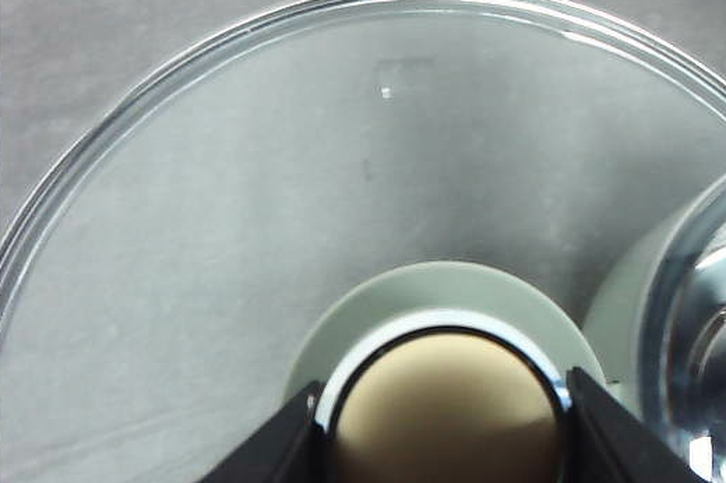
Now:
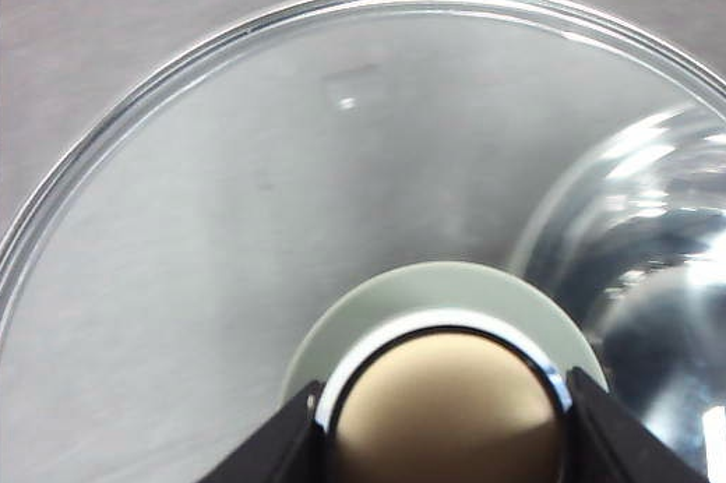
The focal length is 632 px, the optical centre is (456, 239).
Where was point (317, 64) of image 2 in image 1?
[420, 64]
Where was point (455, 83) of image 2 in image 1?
[556, 91]
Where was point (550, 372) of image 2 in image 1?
moved
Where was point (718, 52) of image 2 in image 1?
out of view
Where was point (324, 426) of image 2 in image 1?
on the gripper
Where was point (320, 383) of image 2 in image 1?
on the gripper
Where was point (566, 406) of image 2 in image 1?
on the gripper
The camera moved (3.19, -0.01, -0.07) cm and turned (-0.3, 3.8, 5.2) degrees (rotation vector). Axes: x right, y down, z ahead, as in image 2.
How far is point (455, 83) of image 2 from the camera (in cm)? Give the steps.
Match in image 1: (556, 91)
Lens distortion: small
Corrected for the turn = (556, 91) rotated by (0.3, -3.8, -5.2) degrees = (500, 82)
Disparity in x = 500 − 455 = 45 px
Pixels from centre = 500 − 456 = 44 px
Depth = (focal length × move right − pixels from centre × move ahead) / disparity = (632 × 3.19 − 44 × (-0.07)) / 45 = (2016.08 − (-3.08)) / 45 = 2019.16 / 45 = 44.9 cm
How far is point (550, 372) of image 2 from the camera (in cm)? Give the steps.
Match in image 1: it moved, so can't triangulate
Depth ≈ 10.7 cm
